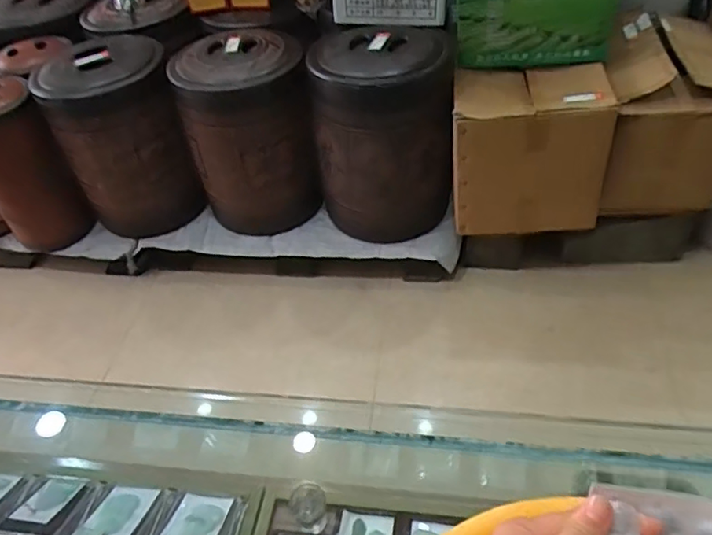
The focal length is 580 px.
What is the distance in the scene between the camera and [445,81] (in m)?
1.547

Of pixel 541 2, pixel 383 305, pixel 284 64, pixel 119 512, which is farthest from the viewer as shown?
pixel 383 305

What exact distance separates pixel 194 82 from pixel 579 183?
3.534 ft

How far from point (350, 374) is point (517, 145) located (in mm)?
805

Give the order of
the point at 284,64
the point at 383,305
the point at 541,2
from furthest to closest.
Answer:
1. the point at 383,305
2. the point at 284,64
3. the point at 541,2

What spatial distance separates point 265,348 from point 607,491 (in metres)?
1.489

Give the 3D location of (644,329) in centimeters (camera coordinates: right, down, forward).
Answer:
(82.8, 17.7, 165.7)

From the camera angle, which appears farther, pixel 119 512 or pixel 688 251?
pixel 688 251

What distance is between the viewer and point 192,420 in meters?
0.578

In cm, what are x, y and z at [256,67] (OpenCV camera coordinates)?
(-27.4, -55.2, 159.2)

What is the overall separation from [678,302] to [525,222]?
0.531 metres

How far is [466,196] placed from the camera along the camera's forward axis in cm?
158.5

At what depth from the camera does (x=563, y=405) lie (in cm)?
147.8

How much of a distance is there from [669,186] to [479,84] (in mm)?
572

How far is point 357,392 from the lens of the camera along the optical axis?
5.534 feet

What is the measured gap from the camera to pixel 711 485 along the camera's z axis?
0.591 m

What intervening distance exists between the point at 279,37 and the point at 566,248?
3.428 ft

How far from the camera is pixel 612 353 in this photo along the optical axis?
1.613 metres

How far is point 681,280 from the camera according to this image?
5.686 feet

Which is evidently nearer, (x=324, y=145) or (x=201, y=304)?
(x=324, y=145)

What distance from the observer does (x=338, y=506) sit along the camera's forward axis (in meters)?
0.606

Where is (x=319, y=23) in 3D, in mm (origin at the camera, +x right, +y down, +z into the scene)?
(-117, -782, 1853)

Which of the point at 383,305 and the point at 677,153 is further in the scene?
the point at 383,305
